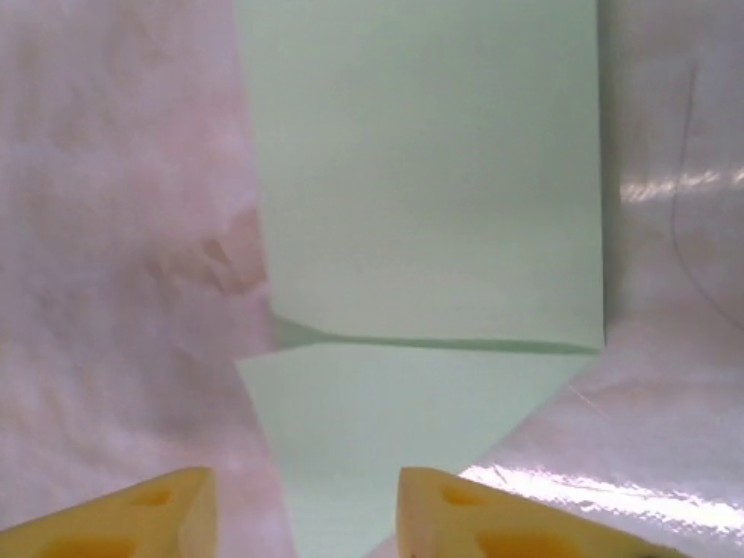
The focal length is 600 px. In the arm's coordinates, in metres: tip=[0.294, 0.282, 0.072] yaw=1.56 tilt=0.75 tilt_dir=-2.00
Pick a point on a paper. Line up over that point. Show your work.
Paper: at (353, 414)
Going straight down, the gripper lands at: (489, 379)
Offset right in the image ≈ -0.041 m
Offset up in the image ≈ -0.020 m
Image right, in the arm's axes = (cos(yaw), sin(yaw)) = (cos(1.56), sin(1.56)) = (0.011, 1.000)
Image up, in the arm's axes = (-sin(yaw), cos(yaw)) = (-1.000, 0.011)
Move = offset right × image right + offset up × image up = -0.041 × (0.011, 1.000) + (-0.020) × (-1.000, 0.011) = (0.020, -0.041) m
New position = tip + move = (0.294, 0.282) + (0.020, -0.041) = (0.314, 0.241) m
Distance to move = √(0.020² + (-0.041)²) = 0.046 m
Lined up already (within 0.02 m)? 0.046 ≥ 0.02, so no
